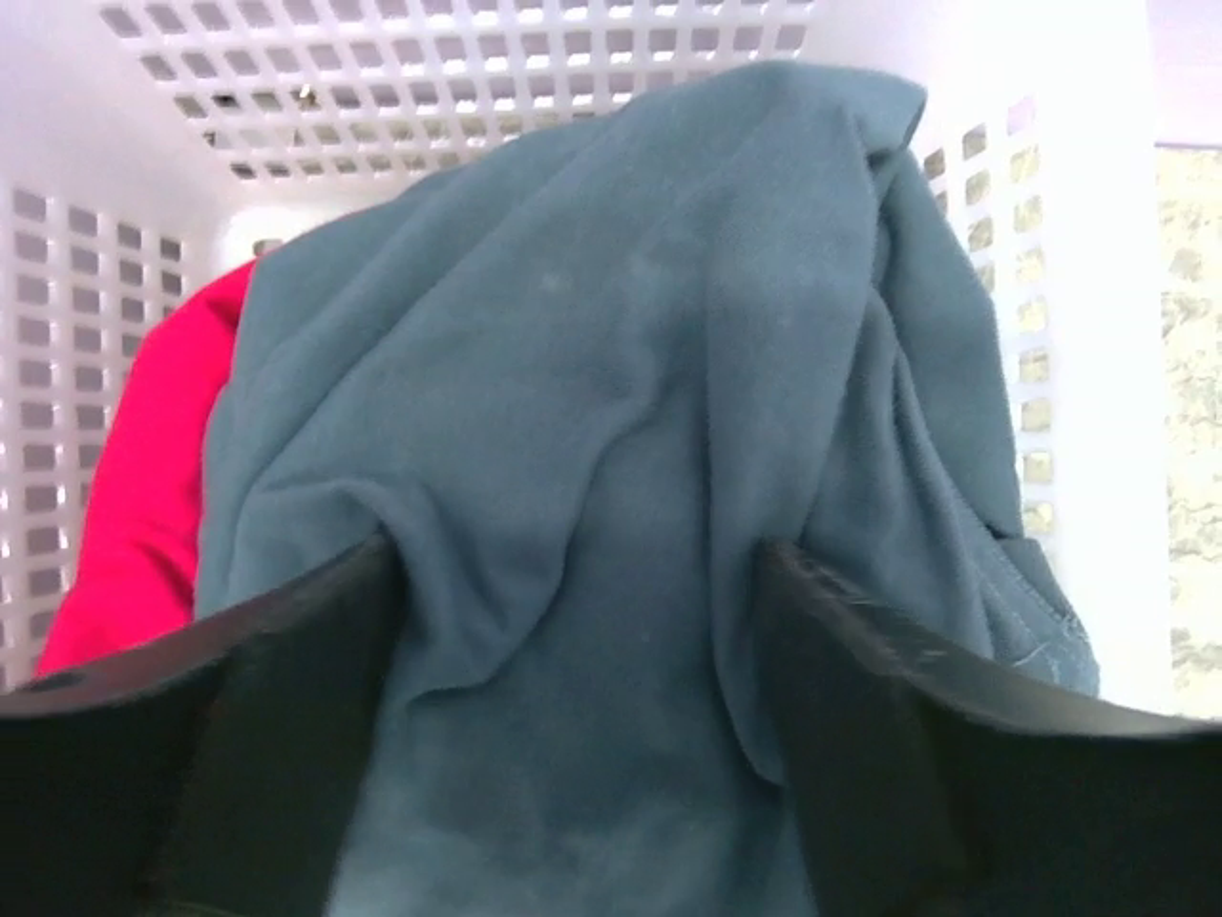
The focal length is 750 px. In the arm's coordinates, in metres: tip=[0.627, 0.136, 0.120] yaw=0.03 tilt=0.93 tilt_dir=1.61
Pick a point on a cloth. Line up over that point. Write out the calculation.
Cloth: pixel (684, 329)
Spot straight below the gripper: (578, 552)
Offset right in the picture ≈ 0.019 m
Offset up in the picture ≈ 0.043 m
Picture right, in the arm's axes = (cos(yaw), sin(yaw)) = (cos(0.03), sin(0.03)) = (1.000, 0.030)
Picture up, in the arm's axes = (-sin(yaw), cos(yaw)) = (-0.030, 1.000)
Move = offset right × picture right + offset up × picture up = 0.019 × (1.000, 0.030) + 0.043 × (-0.030, 1.000) = (0.018, 0.044) m
New position = tip + move = (0.627, 0.136) + (0.018, 0.044) = (0.645, 0.180) m
Distance to move = √(0.018² + 0.044²) = 0.048 m
Lined up to begin with (within 0.02 m)? 0.048 ≥ 0.02, so no
